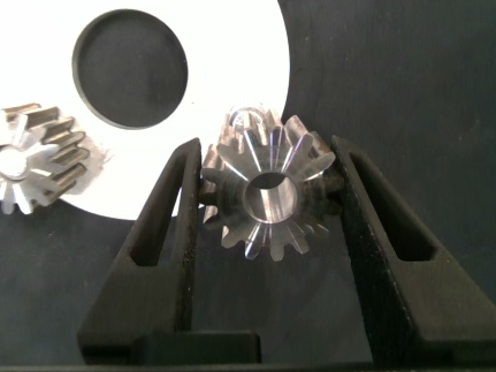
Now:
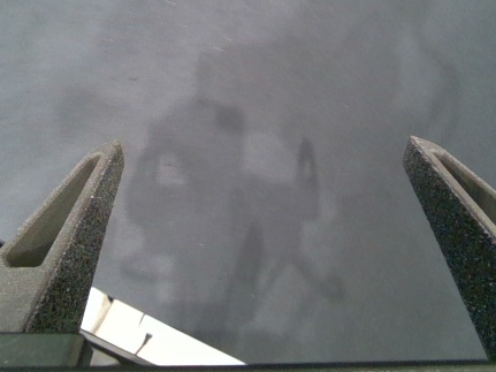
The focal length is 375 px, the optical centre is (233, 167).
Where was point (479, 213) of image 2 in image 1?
on the gripper
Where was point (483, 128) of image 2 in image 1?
out of view
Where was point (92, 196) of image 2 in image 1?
on the gripper
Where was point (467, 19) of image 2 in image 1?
out of view
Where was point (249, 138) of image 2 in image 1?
out of view
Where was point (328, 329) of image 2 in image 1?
out of view
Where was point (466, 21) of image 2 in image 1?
out of view
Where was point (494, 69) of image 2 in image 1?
out of view
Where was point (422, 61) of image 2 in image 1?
out of view
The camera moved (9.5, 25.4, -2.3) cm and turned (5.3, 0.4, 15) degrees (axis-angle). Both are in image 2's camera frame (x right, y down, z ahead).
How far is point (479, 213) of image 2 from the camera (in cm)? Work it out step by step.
Match in image 1: it moves with the camera, so can't triangulate
Depth by eye ≈ 8.9 cm
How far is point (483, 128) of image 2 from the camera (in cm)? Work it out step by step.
Match in image 1: out of view, so can't triangulate
Depth by eye ≈ 25.6 cm
